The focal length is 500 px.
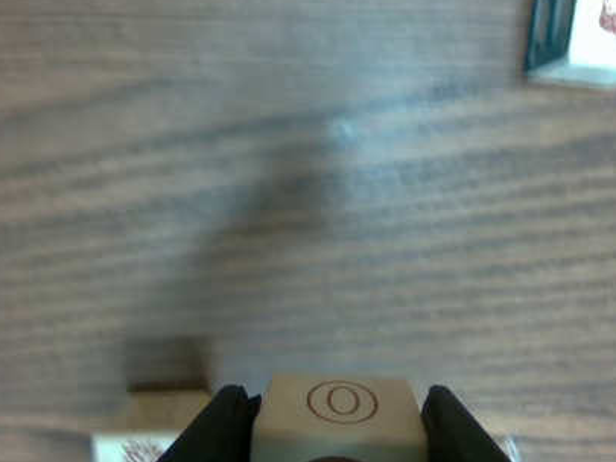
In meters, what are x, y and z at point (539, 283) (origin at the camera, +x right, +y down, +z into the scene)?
(0.084, 0.019, 0.175)

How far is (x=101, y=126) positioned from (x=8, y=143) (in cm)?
3.2

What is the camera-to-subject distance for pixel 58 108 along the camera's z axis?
6.59 inches

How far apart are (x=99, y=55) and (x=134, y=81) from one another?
0.045 feet

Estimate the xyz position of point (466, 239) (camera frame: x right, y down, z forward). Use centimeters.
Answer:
(5.6, 0.3, 17.3)

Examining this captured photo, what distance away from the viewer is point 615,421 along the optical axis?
0.597 ft

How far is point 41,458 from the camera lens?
181 millimetres

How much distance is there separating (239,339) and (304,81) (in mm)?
93

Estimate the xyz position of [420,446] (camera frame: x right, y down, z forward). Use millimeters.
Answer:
(17, 33, 74)

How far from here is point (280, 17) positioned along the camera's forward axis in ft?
0.540

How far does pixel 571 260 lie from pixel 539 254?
0.040 feet

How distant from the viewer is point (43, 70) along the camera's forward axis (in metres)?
0.166

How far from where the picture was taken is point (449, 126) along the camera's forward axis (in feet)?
0.555

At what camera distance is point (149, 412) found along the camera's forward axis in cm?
16.4

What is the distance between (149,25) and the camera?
0.165m

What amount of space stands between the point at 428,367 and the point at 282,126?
0.330 ft

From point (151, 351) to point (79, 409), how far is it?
1.35 inches

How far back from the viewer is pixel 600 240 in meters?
0.174
